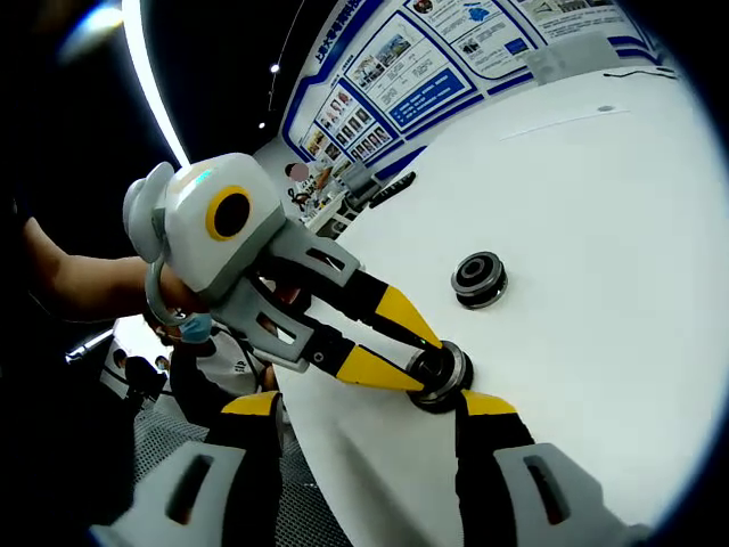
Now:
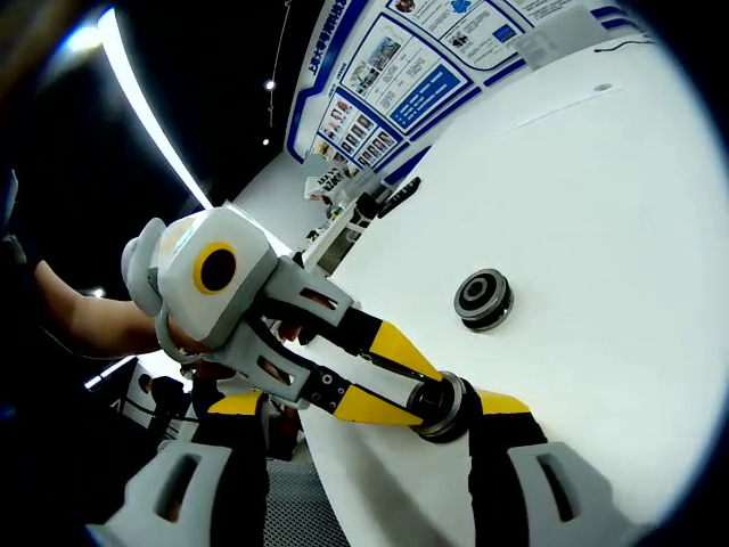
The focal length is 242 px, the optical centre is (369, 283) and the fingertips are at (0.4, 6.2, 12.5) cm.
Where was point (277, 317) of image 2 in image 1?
[275, 278]
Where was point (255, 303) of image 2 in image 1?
[257, 261]
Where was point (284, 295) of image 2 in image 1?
[289, 254]
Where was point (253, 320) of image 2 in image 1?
[253, 278]
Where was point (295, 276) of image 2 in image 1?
[302, 235]
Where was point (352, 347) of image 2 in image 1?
[354, 311]
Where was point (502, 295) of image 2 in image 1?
[498, 276]
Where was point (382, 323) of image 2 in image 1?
[388, 287]
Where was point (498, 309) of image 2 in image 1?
[493, 288]
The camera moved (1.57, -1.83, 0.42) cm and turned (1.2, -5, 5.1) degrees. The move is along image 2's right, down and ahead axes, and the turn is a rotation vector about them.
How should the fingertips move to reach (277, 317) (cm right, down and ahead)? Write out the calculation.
Same point in image 1: (275, 278)
Lens distortion: small
Corrected for the turn = (275, 278) rotated by (-1.2, 5, -5.1) degrees = (299, 290)
Parallax in y = 290 - 317 = -27 px
Pixels from centre = 290 - 283 = 7 px
Depth = (focal length * move down - pixels from centre * move ahead) / parallax = (242 * (-1.83) - 7 * 0.42) / (-27) = (-442.86 - 2.94) / (-27) = -445.8 / (-27) = 16.5 cm
Right of the camera: about -6.6 cm
Down from the camera: about 2.5 cm
From the fingertips = (right, down, depth) - fingertips = (-6.6, 2.5, 16.5) - (0.4, 6.2, 12.5) = (-7.0, -3.7, 4.0) cm
Would closing now pinch that exact spot? no
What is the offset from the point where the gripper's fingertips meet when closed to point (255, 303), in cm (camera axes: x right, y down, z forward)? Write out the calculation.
Same point in image 1: (257, 261)
Lens distortion: too large to triangulate
Estimated depth: about 14.5 cm
Right of the camera: about -7.4 cm
Down from the camera: about 1.3 cm
From the fingertips = (right, down, depth) - fingertips = (-7.4, 1.3, 14.5) - (0.4, 6.2, 12.5) = (-7.8, -4.9, 2.0) cm
Would closing now pinch that exact spot? no
